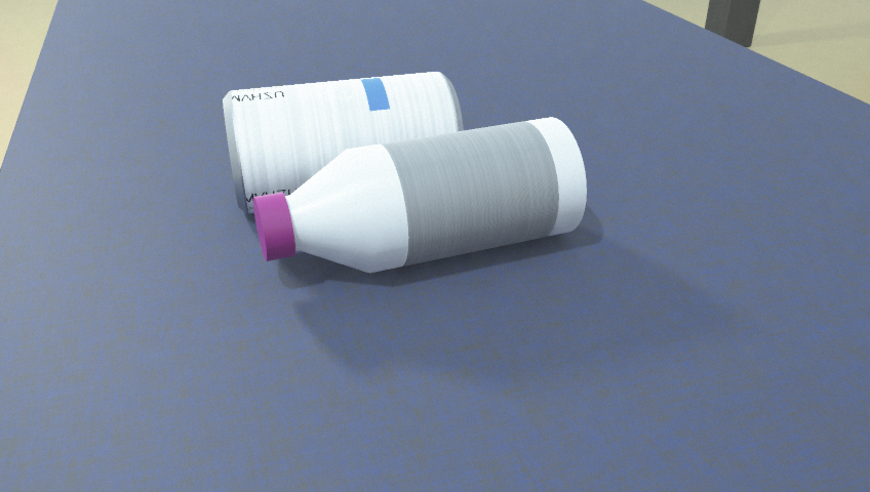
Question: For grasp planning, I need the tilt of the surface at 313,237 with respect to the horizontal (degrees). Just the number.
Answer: 90

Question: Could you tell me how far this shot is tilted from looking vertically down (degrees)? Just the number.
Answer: 58

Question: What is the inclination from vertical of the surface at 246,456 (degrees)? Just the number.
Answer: 90

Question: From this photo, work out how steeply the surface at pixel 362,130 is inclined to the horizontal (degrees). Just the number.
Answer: 59

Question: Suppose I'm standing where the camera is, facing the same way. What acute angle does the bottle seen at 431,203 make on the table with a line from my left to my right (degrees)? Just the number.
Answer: 21

